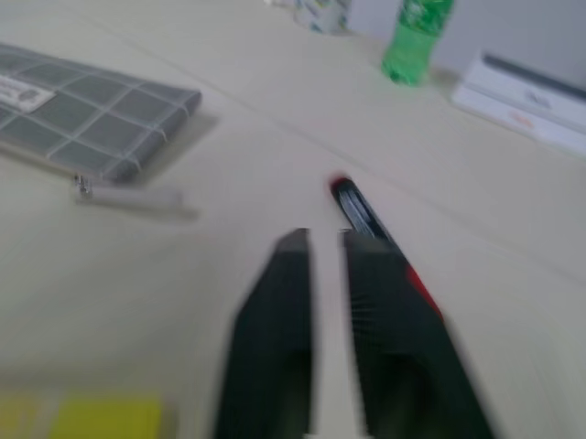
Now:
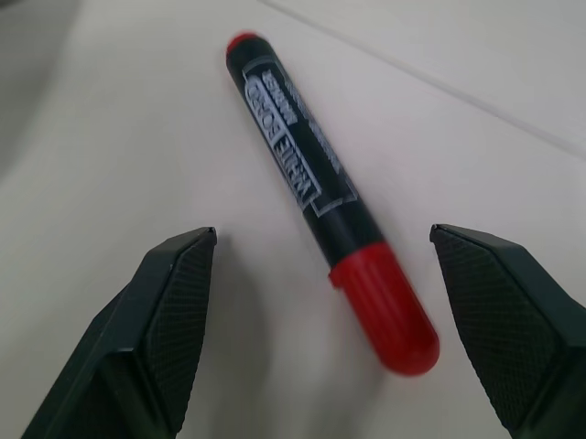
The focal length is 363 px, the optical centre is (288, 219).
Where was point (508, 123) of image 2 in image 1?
[473, 221]
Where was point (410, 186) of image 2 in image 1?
[419, 246]
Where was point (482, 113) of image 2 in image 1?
[458, 216]
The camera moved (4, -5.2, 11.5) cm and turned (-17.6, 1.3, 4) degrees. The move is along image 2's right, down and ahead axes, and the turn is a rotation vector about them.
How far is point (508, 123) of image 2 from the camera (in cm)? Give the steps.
In image 1: (473, 221)
Lens distortion: small
Corrected for the turn = (473, 221) rotated by (17.6, -1.3, -4) degrees = (468, 93)
Parallax in x = 468 - 508 = -40 px
Pixels from centre = 468 - 288 = 180 px
Depth = (focal length * move right - pixels from centre * move ahead) / parallax = (363 * 4 - 180 * 11.5) / (-40) = (1452 - 2070) / (-40) = -618 / (-40) = 15.4 cm
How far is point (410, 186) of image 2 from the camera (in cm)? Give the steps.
In image 1: (419, 246)
Lens distortion: small
Corrected for the turn = (419, 246) rotated by (17.6, -1.3, -4) degrees = (411, 124)
Parallax in y = 124 - 186 = -62 px
Pixels from centre = 124 - 219 = -95 px
Depth = (focal length * move down - pixels from centre * move ahead) / parallax = (363 * (-5.2) - (-95) * 11.5) / (-62) = (-1887.6 - (-1092.5)) / (-62) = -795.1 / (-62) = 12.8 cm
